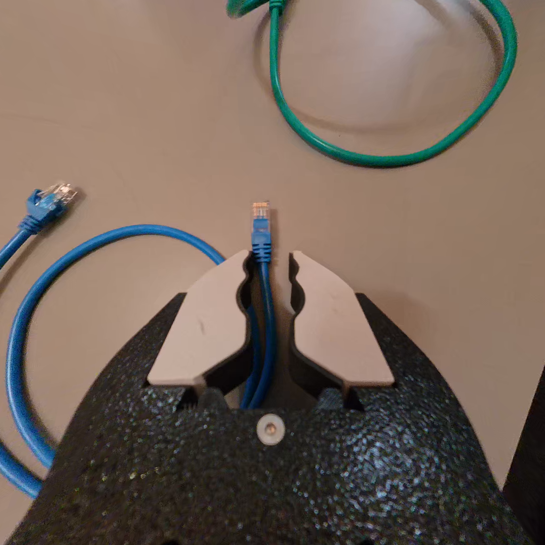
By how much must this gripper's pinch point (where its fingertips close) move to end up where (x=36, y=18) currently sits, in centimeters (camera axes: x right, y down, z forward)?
(-19.3, -19.8, 4.5)

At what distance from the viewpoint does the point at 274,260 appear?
147 mm

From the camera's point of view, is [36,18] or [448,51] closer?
[448,51]

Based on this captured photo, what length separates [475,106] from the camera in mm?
158

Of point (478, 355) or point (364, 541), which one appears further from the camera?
point (478, 355)

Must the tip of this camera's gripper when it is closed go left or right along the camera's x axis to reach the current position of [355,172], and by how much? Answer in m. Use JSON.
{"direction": "right", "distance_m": 0.057}

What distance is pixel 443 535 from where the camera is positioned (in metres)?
0.037

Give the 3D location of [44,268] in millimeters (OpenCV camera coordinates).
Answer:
(-151, -3, 151)

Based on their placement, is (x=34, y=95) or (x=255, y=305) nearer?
(x=255, y=305)

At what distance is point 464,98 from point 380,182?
0.087m

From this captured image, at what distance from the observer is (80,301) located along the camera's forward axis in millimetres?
147

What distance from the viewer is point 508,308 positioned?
0.135m

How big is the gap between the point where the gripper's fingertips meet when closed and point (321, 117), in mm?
107

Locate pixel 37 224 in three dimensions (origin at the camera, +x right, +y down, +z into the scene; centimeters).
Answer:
(-15.2, -3.1, 14.8)

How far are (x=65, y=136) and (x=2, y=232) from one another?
3.16 inches

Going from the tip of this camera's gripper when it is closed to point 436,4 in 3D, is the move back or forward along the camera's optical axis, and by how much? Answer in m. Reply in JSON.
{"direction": "forward", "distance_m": 0.031}

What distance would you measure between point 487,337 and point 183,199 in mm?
207

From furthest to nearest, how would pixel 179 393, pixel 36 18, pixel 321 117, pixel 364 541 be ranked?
pixel 36 18 → pixel 321 117 → pixel 179 393 → pixel 364 541

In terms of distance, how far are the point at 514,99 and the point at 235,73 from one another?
198 mm

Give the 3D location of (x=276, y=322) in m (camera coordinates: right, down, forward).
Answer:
(0.003, 0.031, 0.140)

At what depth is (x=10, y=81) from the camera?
0.178m

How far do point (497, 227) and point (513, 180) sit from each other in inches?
1.37

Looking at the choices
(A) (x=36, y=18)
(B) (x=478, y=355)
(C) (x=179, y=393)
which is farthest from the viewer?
(A) (x=36, y=18)

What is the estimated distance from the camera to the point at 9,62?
0.595 ft

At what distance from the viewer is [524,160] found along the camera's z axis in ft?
0.493

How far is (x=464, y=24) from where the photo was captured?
6.69 inches

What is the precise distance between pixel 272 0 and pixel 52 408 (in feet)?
1.022
